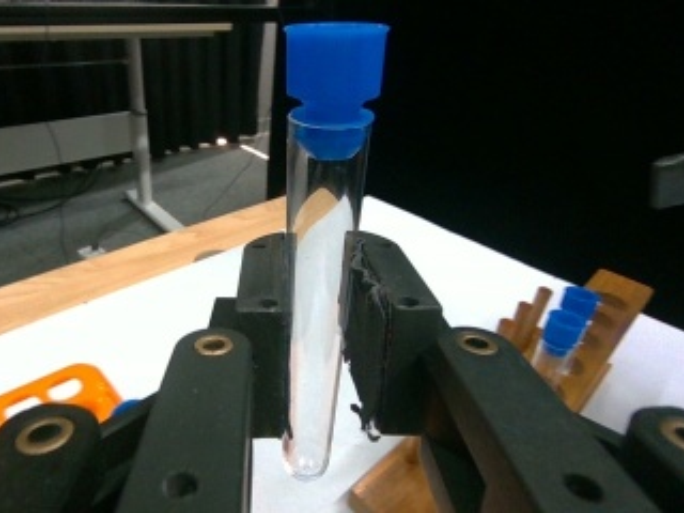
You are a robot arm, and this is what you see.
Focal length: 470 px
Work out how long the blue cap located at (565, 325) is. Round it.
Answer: ~2 cm
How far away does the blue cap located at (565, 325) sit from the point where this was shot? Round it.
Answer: ~22 cm
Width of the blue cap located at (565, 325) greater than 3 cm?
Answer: no
